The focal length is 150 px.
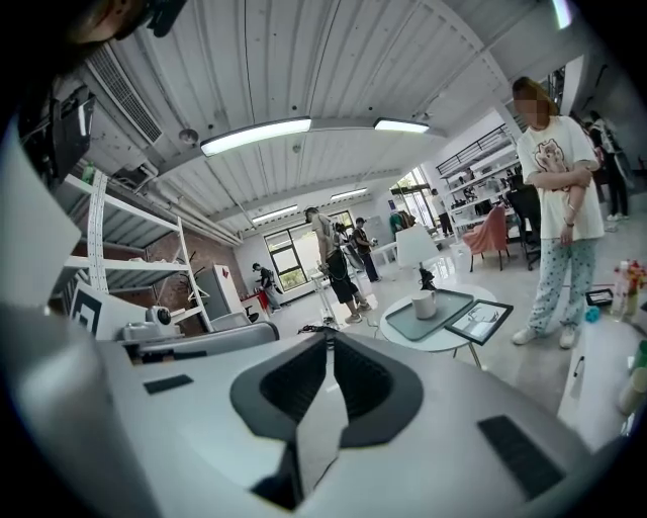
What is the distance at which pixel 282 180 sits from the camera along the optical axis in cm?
298.6

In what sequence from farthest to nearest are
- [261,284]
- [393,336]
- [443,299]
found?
[261,284], [443,299], [393,336]

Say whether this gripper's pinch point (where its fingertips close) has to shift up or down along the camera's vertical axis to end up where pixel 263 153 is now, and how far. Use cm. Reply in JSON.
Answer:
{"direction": "up", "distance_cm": 168.8}

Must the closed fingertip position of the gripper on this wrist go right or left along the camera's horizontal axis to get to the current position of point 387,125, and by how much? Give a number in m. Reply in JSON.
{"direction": "right", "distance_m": 0.885}

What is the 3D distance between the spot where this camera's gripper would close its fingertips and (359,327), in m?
2.056

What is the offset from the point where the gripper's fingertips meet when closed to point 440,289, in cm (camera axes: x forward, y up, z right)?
(55.4, -11.0, 57.6)

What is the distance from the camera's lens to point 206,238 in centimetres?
305.0

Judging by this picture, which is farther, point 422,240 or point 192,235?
point 192,235

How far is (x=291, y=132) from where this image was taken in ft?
4.695

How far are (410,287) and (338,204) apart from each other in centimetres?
326.9

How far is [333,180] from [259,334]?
13.715 feet

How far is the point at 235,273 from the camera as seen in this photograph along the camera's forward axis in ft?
13.381

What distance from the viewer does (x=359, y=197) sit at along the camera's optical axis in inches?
185.37

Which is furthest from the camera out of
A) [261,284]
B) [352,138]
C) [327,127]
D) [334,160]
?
[261,284]

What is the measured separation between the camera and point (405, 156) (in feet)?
11.358

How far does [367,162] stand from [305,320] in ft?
12.928

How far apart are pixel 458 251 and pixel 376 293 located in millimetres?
1995

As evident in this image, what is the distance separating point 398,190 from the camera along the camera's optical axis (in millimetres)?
4678

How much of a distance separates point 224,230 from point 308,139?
2847mm

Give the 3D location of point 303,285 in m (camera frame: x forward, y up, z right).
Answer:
(4.717, -0.887, -0.746)

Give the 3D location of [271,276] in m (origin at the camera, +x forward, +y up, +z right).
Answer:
(4.353, -0.566, -1.663)

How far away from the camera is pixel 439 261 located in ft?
9.891

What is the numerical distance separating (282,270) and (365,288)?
2578 millimetres

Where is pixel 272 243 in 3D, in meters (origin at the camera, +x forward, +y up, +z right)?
(4.535, 0.442, -1.697)

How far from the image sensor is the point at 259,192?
306.0cm

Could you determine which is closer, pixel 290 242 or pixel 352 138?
pixel 352 138
